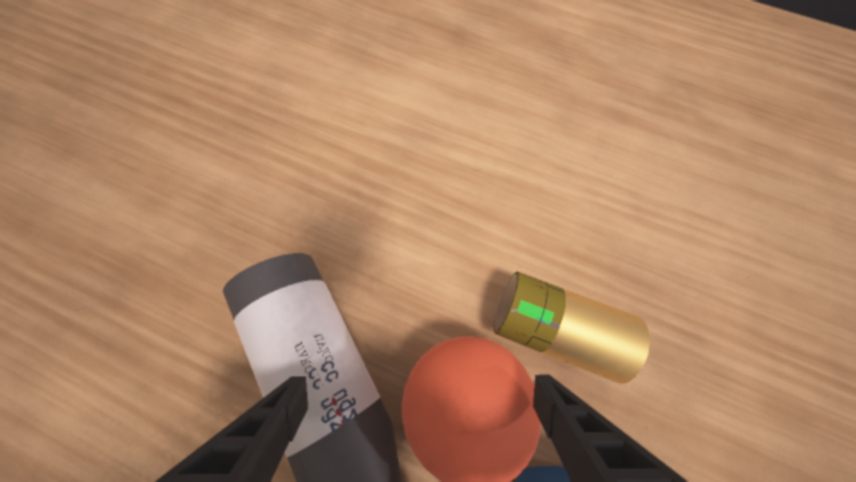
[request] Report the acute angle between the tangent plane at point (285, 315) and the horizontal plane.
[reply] About 15°.
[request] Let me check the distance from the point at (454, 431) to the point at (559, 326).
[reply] About 6.5 cm.
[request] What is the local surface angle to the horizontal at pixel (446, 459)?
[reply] About 38°.
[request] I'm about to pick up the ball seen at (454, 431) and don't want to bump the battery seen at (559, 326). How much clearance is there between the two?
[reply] About 0.6 cm.
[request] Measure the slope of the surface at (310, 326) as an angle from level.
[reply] About 35°.
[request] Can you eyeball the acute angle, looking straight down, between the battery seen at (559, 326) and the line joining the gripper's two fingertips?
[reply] About 22°.
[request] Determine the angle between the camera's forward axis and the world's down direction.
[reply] About 18°.
